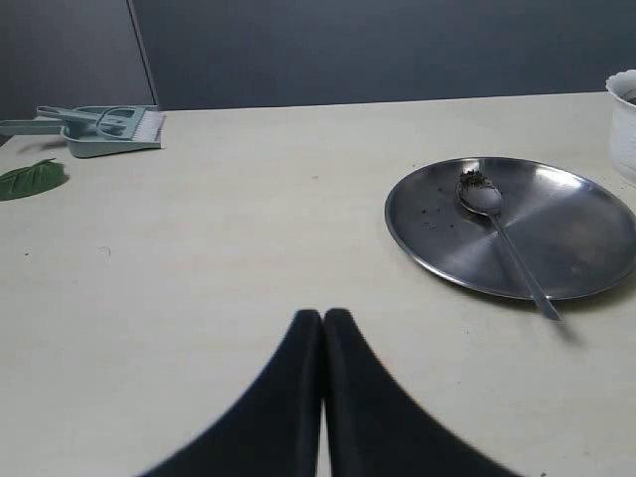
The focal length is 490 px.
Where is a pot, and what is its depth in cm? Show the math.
Pixel: (625, 119)
Edges: (620, 72), (620, 174)
Size in pixels = 174 - 72 = 102 px
Physical size ≈ 9.9 cm
Distance = focal length · physical size / size in pixels = 490 · 9.9 / 102 = 47.6 cm
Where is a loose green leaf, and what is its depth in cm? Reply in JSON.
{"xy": [30, 179], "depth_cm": 53.1}
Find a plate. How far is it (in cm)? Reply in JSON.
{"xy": [576, 229], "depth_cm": 41.0}
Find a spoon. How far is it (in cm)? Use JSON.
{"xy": [502, 238], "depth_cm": 40.7}
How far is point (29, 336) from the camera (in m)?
0.356
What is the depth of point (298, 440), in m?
0.066
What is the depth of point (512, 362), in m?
0.315
